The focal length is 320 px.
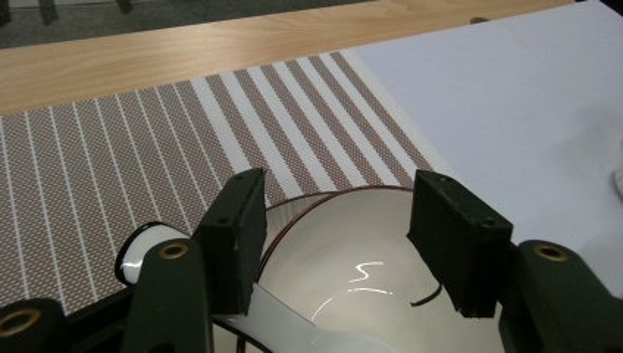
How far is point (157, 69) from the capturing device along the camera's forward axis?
0.861ft

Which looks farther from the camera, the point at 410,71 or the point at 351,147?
the point at 410,71

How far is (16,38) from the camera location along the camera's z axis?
3.683ft

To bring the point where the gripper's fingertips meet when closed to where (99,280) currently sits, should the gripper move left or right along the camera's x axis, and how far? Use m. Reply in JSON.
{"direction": "left", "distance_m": 0.115}

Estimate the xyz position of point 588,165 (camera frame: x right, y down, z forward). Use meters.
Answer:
(0.244, -0.010, 0.279)

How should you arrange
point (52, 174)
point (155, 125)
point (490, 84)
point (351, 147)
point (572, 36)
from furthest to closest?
1. point (572, 36)
2. point (490, 84)
3. point (351, 147)
4. point (155, 125)
5. point (52, 174)

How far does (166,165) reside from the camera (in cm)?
19.6

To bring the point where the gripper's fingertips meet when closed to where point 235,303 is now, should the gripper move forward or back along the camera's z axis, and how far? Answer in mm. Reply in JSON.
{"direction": "back", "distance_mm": 37}

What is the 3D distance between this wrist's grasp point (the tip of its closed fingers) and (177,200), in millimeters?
114

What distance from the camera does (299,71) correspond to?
26.6 centimetres

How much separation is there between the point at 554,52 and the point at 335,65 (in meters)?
0.290

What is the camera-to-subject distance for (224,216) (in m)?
0.074

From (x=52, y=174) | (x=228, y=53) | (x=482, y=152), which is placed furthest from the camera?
(x=228, y=53)

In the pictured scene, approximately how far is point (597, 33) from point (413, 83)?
339mm

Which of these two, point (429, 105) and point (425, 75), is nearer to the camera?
point (429, 105)

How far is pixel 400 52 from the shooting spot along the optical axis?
310 millimetres

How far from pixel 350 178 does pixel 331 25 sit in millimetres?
210

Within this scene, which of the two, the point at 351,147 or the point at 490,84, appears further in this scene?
the point at 490,84

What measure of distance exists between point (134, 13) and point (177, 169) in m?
1.426

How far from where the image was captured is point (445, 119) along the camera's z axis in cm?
27.1

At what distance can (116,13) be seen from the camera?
4.168 feet

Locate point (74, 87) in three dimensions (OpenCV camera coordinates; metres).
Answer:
(-0.178, -0.067, 0.237)

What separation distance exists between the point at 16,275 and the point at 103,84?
0.498 feet

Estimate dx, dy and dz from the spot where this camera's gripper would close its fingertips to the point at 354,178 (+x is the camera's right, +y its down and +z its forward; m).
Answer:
(0.020, -0.006, 0.106)

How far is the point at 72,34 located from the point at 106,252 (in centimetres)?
140.7

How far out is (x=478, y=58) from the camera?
334 mm

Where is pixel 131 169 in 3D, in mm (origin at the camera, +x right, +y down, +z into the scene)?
(-108, -4, 190)
